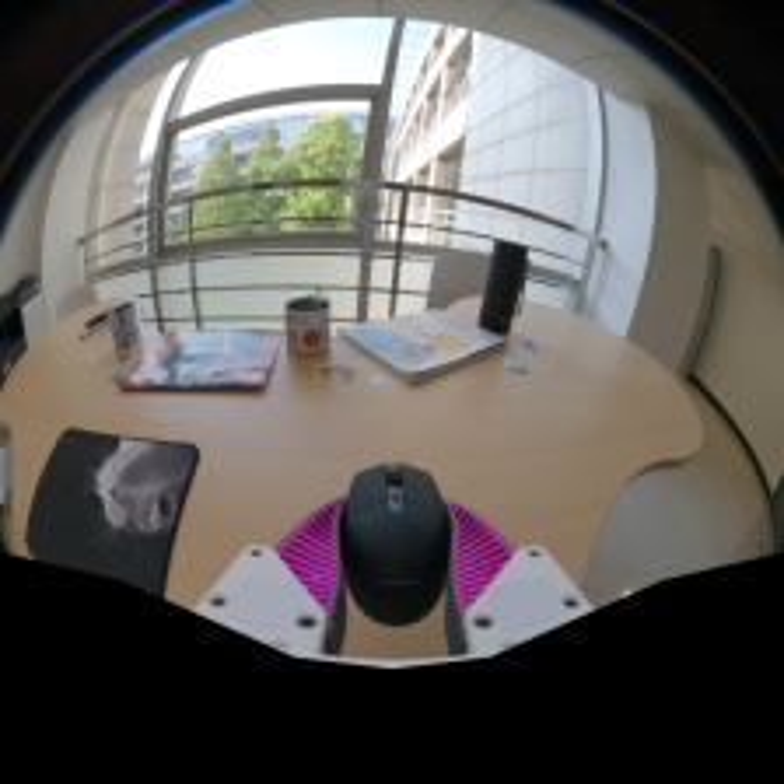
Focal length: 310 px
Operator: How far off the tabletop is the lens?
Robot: The camera is at 9.3 inches.
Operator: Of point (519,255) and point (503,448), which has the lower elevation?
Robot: Point (503,448) is lower.
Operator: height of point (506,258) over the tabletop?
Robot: Its height is 6.7 inches.
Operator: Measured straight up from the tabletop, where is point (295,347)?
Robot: Its height is 0.9 inches.
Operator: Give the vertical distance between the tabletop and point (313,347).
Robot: It's 0.9 inches up.
